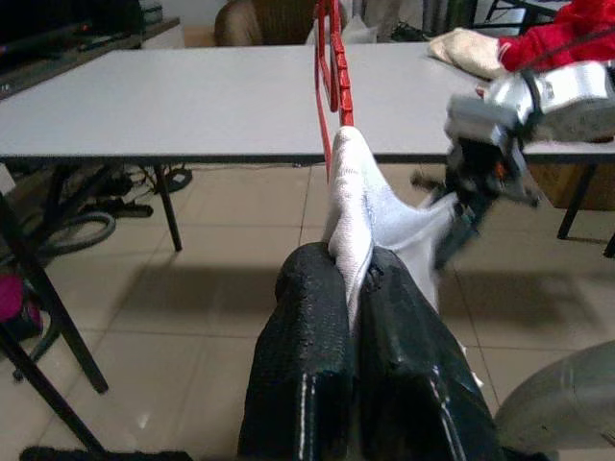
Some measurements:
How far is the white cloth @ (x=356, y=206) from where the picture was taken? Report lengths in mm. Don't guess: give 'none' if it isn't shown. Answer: It's 87 millimeters away.
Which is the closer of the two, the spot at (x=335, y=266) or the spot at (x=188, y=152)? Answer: The closer one is the spot at (x=335, y=266).
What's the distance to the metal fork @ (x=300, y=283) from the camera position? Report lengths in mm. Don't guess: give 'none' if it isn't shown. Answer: none
